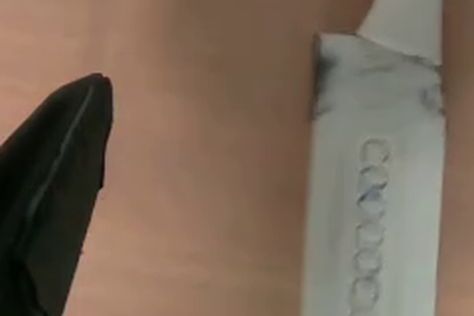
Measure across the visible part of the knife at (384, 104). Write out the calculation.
Real size ≈ 4.6 cm
Edge pixels: (314, 101), (444, 108)
Size in pixels = √((444 - 314)² + (108 - 101)²) = 130 px
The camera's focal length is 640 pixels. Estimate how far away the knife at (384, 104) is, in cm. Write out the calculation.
Distance = focal length · real size / size in pixels = 640 · 4.6 / 130 = 22.6 cm
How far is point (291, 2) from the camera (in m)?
0.251
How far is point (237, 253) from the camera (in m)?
0.228
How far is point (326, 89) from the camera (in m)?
0.231
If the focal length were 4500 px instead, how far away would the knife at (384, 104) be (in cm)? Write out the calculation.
Distance = focal length · real size / size in pixels = 4500 · 4.6 / 130 = 159.2 cm
